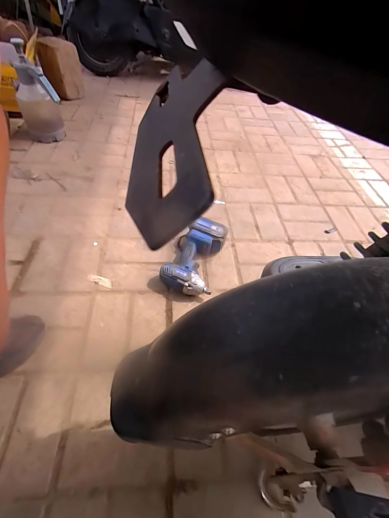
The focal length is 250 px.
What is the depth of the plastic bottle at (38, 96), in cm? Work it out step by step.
Edge pixels: (15, 37), (54, 142)
Real size across the line of sight ≈ 44.5 cm
Apparent size = √((54 − 15)² + (142 − 37)²) = 112 px
Distance = focal length × real size / apparent size = 250 × 44.5 / 112 = 99.3 cm
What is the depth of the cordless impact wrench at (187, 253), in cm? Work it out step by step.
Edge pixels: (204, 217), (183, 294)
Real size across the line of sight ≈ 23.0 cm
Apparent size = √((204 − 183)² + (294 − 217)²) = 80 px
Distance = focal length × real size / apparent size = 250 × 23.0 / 80 = 71.9 cm
